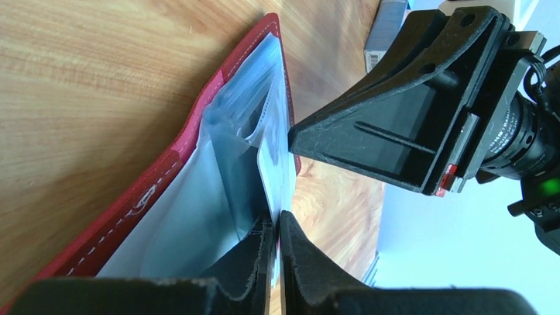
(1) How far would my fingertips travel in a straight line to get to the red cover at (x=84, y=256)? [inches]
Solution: 3.2 inches
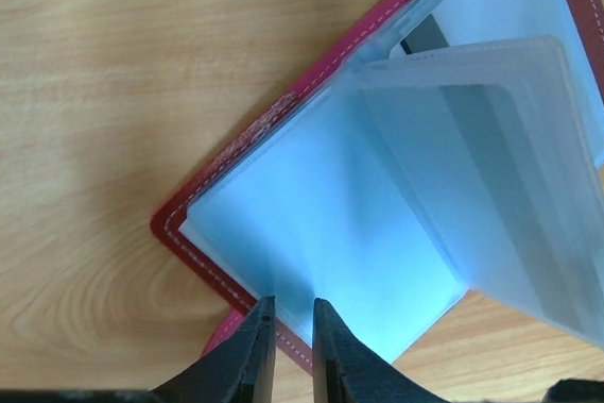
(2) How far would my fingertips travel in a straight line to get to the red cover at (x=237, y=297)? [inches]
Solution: 0.7 inches
